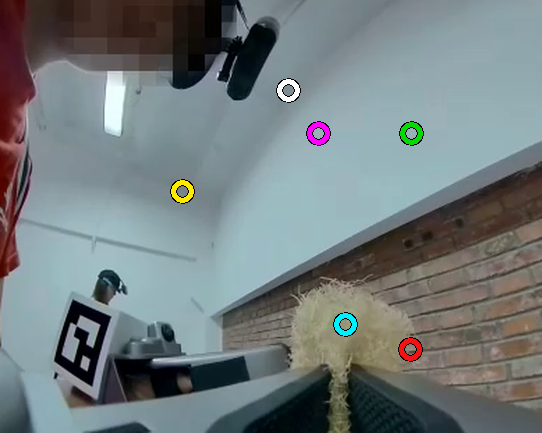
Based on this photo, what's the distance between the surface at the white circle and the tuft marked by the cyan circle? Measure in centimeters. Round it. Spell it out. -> two hundred thirty-six centimetres
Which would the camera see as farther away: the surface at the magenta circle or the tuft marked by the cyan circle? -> the surface at the magenta circle
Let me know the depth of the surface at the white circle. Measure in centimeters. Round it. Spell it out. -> two hundred four centimetres
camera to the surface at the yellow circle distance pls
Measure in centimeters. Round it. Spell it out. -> three hundred twenty-four centimetres
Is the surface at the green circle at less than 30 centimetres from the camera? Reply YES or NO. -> NO
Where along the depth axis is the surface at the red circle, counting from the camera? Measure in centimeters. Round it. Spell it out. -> forty-nine centimetres
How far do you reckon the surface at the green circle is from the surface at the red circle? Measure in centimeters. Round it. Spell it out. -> seventy-nine centimetres
